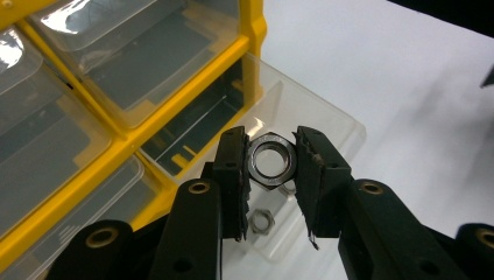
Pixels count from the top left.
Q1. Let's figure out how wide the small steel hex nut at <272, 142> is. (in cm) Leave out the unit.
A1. 1.8

